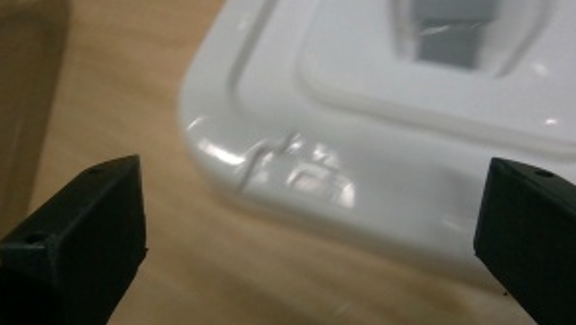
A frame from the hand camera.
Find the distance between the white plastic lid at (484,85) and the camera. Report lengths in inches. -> 5.4
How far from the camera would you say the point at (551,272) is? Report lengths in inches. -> 2.9
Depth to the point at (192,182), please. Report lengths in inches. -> 5.4
